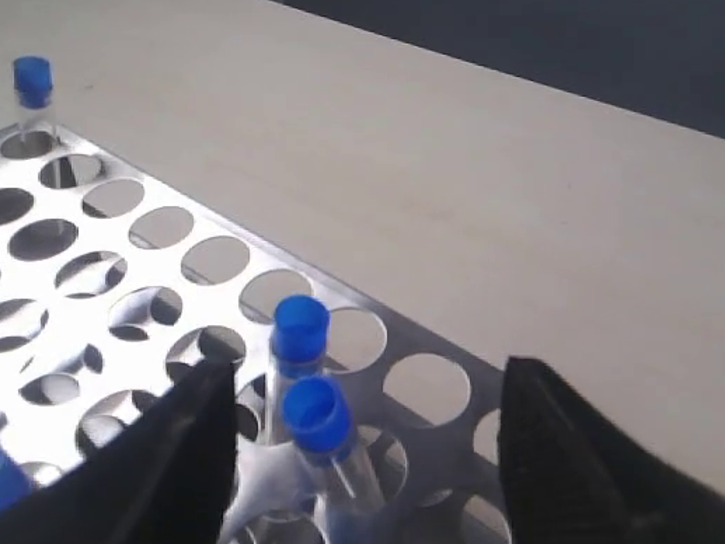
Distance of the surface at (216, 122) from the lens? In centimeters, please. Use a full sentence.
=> The surface at (216, 122) has a depth from the camera of 44.8 cm.
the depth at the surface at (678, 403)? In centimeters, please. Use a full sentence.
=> The camera is separated from the surface at (678, 403) by 27.3 cm.
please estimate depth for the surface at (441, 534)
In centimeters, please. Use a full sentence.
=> The depth of the surface at (441, 534) is 14.9 cm.
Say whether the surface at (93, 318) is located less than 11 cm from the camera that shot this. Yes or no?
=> no
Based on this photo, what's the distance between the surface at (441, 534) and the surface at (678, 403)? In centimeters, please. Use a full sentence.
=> Measured point to point, the surface at (441, 534) and the surface at (678, 403) are 16.3 cm apart.
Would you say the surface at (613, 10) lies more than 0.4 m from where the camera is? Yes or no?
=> yes
